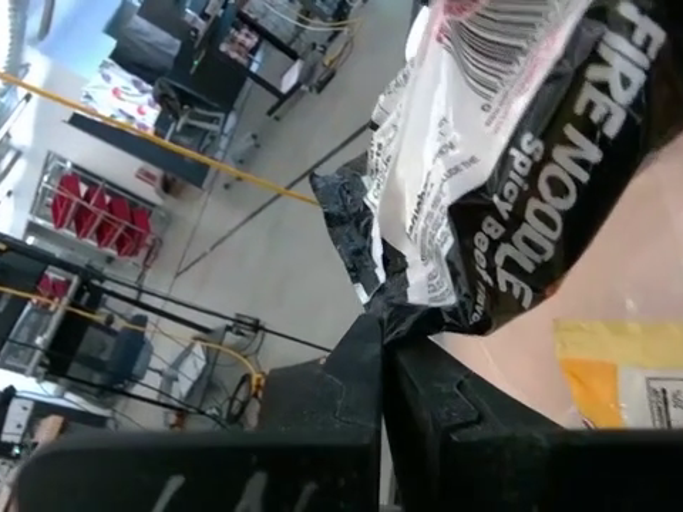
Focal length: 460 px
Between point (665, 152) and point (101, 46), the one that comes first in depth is point (665, 152).
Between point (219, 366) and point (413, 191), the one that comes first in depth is point (413, 191).
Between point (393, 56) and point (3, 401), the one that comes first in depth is point (3, 401).
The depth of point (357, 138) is 2.68 metres.
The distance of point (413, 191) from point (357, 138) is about 2.66 metres.
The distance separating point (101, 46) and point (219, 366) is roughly 3.59 metres.
